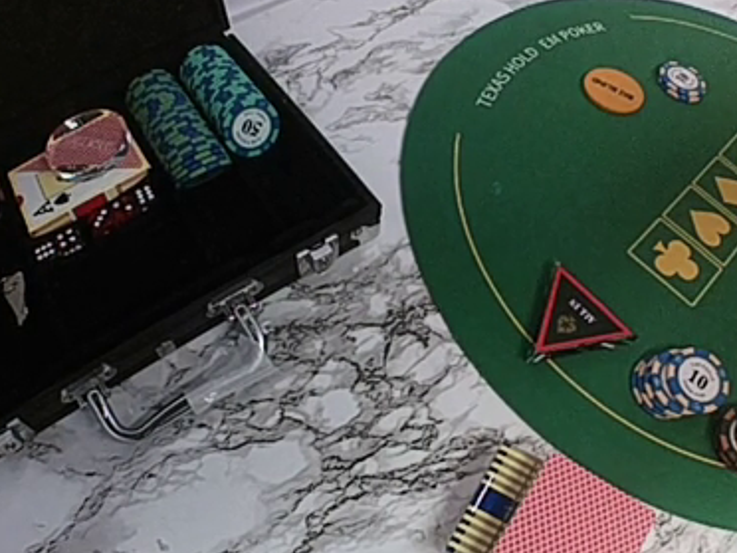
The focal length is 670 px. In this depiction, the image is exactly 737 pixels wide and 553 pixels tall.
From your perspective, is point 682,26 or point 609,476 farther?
point 682,26

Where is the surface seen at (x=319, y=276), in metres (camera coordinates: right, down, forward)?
(-0.029, 0.000, 0.404)

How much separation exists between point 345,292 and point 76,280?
0.167 m

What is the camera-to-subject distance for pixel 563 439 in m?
0.347

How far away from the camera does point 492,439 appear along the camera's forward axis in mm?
349

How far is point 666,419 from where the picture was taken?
35.1cm

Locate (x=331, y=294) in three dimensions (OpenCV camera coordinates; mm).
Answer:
(-22, 11, 397)

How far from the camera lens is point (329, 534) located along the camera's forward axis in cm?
32.4

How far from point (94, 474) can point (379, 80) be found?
341 millimetres

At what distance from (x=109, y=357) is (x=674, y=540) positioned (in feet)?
1.066

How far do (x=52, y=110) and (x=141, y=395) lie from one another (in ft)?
0.724

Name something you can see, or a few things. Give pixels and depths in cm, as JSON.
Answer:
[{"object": "orange button", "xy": [613, 90], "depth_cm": 48.9}]

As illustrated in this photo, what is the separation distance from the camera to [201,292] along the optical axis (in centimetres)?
36.3

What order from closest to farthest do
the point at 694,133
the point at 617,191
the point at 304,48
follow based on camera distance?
the point at 617,191
the point at 694,133
the point at 304,48

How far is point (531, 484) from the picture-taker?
0.988ft

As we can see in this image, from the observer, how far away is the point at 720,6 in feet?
1.881

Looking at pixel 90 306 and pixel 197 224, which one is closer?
pixel 90 306

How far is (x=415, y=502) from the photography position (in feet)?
1.089
